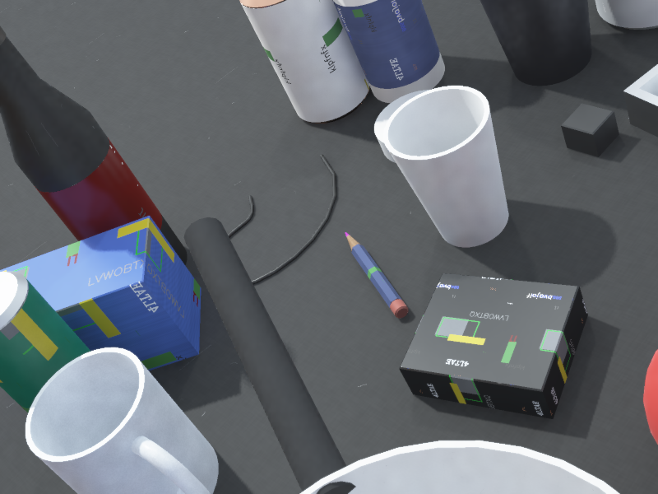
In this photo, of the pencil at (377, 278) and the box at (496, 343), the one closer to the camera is the box.
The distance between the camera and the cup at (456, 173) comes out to 56.2 cm.
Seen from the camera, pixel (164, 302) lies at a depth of 61.4 cm.
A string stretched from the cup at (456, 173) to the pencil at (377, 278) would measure 9.5 cm.
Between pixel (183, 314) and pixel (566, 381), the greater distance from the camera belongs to pixel (183, 314).
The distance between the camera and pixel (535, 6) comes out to 64.4 cm.
